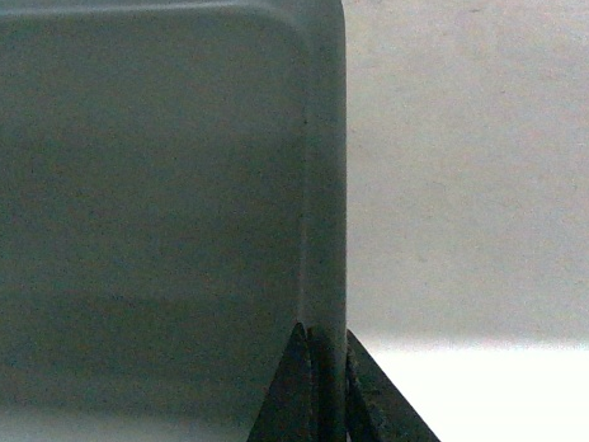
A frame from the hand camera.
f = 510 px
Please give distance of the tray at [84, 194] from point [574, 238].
~0.197 m

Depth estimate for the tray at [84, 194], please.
~0.126 m

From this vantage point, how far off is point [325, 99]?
~0.135 m

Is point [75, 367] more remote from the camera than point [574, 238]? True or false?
False

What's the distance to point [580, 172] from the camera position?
~0.240 m

